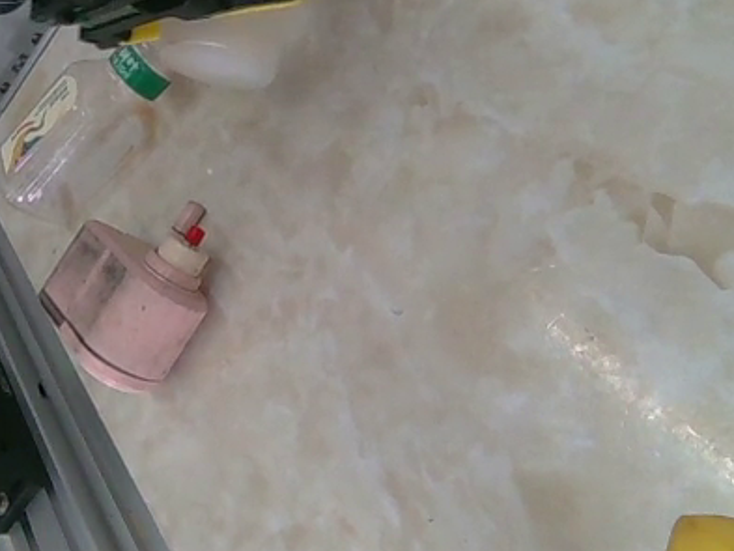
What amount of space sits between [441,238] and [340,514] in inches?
5.25

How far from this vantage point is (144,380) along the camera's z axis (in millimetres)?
382

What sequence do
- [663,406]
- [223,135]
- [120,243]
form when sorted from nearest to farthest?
[663,406] → [120,243] → [223,135]

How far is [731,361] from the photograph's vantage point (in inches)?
10.56

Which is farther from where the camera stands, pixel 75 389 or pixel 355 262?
pixel 75 389

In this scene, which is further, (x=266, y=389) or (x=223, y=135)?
(x=223, y=135)

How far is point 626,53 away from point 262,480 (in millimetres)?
256

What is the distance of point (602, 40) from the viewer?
0.330m

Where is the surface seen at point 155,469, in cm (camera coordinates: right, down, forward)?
(-11.7, 10.8, 39.7)

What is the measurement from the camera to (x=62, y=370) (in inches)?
19.09

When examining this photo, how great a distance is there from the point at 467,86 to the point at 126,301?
7.92 inches

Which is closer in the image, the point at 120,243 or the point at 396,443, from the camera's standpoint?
the point at 396,443

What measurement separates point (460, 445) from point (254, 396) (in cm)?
11.6

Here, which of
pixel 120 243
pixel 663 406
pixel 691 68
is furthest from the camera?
pixel 120 243

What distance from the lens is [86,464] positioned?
0.443 m

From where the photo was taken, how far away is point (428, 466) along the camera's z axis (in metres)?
0.315

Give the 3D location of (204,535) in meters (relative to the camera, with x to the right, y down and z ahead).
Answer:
(-0.083, 0.132, 0.367)

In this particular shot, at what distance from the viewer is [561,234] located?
12.37 inches

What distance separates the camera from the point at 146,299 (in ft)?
1.204

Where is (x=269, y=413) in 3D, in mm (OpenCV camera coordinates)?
(-49, 69, 367)

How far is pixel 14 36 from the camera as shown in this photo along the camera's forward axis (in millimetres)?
677

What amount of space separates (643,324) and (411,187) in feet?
0.415

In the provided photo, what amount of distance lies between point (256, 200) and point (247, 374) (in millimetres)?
100
